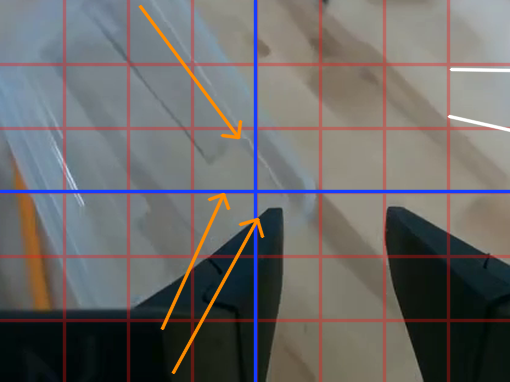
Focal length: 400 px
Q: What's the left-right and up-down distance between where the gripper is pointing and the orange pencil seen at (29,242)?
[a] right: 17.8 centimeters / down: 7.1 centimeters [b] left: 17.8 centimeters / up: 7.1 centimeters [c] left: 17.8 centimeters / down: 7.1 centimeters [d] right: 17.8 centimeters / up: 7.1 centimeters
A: [c]
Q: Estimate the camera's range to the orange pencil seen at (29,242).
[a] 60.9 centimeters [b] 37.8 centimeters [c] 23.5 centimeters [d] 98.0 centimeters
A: [c]
